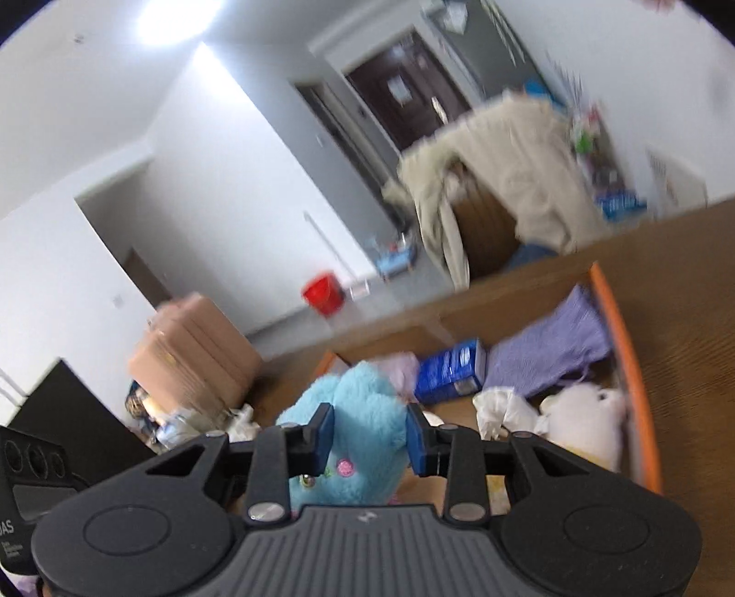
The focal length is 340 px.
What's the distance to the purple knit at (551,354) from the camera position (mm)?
about 259 millimetres
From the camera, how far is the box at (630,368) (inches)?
about 6.6 inches
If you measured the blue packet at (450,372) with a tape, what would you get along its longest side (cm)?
about 8.2 centimetres
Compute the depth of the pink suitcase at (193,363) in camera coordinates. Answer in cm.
about 57.7 centimetres
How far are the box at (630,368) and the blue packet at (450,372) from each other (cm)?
about 18.6 centimetres
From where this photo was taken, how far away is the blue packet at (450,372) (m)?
about 0.334 metres
